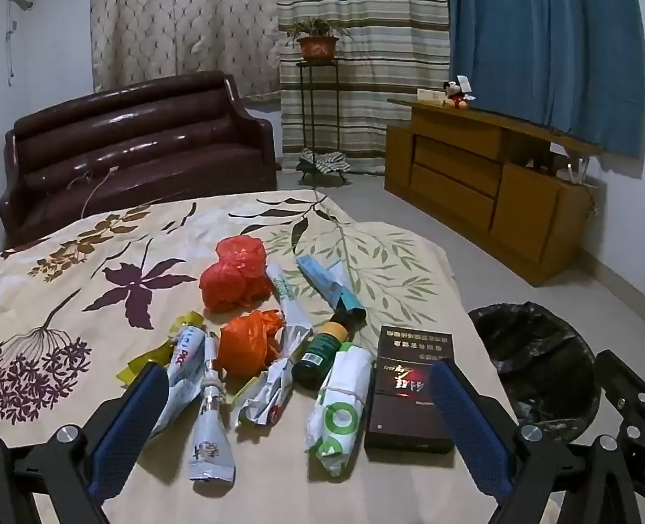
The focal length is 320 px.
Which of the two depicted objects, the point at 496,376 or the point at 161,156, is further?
the point at 161,156

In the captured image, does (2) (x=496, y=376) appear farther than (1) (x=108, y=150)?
No

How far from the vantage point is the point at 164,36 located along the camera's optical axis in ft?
6.167

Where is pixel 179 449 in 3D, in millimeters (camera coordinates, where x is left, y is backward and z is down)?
(87, -160, 116)

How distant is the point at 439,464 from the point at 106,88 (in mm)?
2921

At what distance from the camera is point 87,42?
65.15 inches

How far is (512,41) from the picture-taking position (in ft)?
4.511

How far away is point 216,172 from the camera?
6.301 ft

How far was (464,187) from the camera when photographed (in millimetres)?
1576

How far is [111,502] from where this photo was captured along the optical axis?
0.119m

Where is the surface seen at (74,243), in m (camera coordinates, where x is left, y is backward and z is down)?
(0.390, -0.398, -0.034)

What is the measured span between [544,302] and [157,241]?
4.810 feet

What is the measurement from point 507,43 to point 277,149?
206.2cm

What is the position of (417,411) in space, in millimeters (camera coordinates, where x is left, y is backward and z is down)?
(-57, -168, 86)

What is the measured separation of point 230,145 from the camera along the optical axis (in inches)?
86.96

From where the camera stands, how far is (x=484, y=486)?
0.202 ft

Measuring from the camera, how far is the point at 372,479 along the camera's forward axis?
152mm

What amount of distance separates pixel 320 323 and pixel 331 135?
2.362 m

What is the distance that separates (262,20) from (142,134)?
138.6cm

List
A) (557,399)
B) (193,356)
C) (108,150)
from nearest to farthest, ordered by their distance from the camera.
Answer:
(193,356) → (557,399) → (108,150)

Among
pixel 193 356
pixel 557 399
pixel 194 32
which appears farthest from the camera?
pixel 194 32

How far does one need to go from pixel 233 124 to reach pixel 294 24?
0.918 m

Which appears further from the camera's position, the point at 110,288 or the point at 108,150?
the point at 108,150
